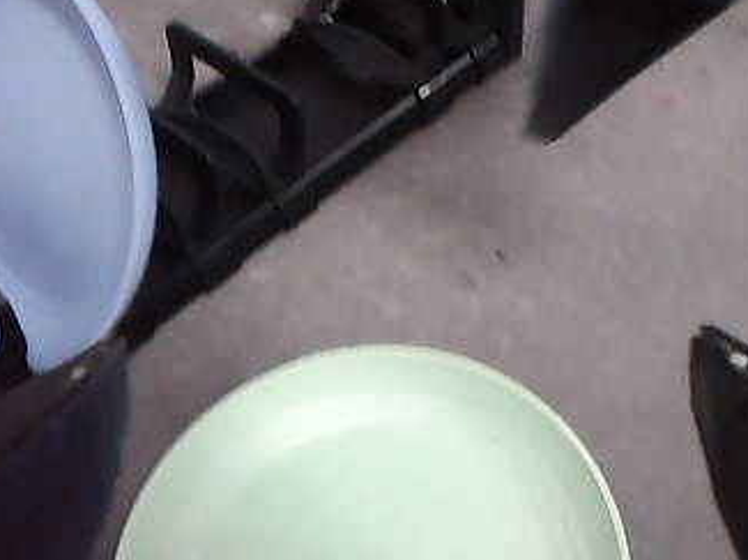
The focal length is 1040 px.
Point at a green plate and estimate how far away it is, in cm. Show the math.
Location: (374, 533)
Opposite edges: (125, 526), (622, 526)
Size in the image = 622 - 125 = 497 px
Real size ≈ 19.9 cm
Distance = focal length * real size / size in the image = 1040 * 19.9 / 497 = 41.6 cm
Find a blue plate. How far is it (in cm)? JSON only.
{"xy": [19, 144], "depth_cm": 49.7}
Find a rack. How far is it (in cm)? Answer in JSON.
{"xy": [210, 155], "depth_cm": 50.4}
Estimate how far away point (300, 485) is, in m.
0.452
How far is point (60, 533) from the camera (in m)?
0.110
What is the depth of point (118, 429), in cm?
12.6
